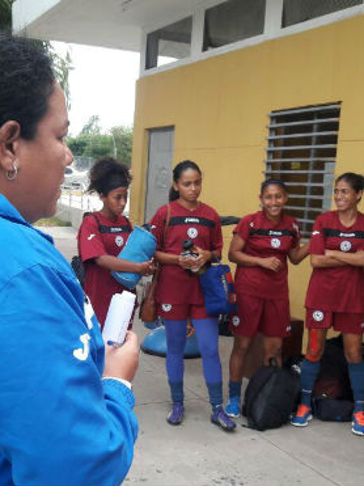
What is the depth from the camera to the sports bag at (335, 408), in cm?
446.5
